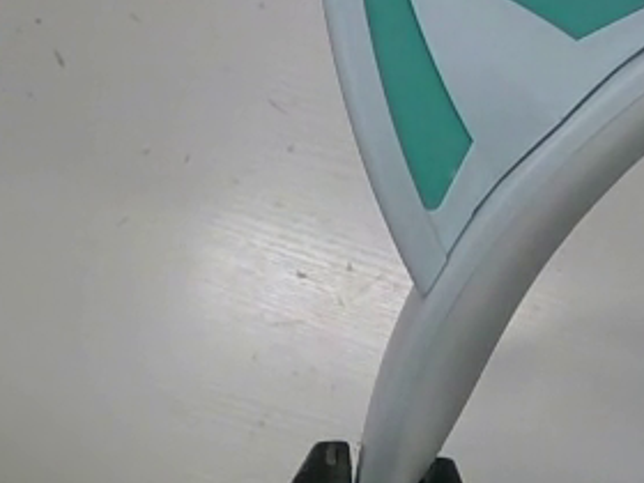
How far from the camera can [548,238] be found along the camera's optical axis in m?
0.119

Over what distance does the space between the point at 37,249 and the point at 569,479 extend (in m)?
0.312

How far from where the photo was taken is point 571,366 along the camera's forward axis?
45.3 centimetres

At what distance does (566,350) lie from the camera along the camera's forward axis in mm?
455

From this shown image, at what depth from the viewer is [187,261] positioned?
0.501 meters

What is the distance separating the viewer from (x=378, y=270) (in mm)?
481

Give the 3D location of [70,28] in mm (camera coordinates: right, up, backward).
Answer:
(-137, 115, -536)

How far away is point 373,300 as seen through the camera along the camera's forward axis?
47.8cm

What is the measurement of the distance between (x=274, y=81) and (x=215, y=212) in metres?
0.078

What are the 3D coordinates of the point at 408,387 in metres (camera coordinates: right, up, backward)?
(0.012, -0.020, -0.120)

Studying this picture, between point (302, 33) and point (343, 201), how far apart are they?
0.312 ft

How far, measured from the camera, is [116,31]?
531 mm

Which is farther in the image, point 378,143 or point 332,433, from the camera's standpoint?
point 332,433

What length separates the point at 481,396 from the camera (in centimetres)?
45.9

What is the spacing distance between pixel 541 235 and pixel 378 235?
1.200 feet

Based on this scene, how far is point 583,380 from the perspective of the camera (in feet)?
1.477

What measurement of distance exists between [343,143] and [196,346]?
13.4 centimetres

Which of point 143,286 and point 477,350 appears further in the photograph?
point 143,286

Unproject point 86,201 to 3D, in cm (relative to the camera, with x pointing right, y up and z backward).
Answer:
(-12.7, 2.0, -51.7)

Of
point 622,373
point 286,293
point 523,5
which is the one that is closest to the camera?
point 523,5

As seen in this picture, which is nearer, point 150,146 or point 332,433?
point 332,433

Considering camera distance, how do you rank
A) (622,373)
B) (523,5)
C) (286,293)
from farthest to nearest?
1. (286,293)
2. (622,373)
3. (523,5)
